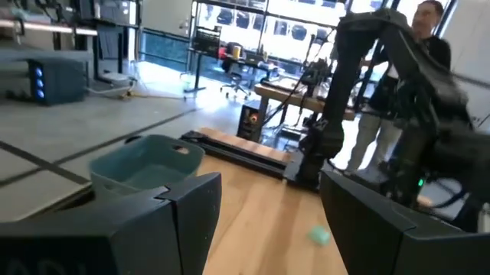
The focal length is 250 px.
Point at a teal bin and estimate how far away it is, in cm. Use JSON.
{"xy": [157, 160], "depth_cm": 57.3}
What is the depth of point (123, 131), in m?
2.694
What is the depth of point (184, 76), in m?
5.000
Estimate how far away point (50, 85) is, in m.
2.804
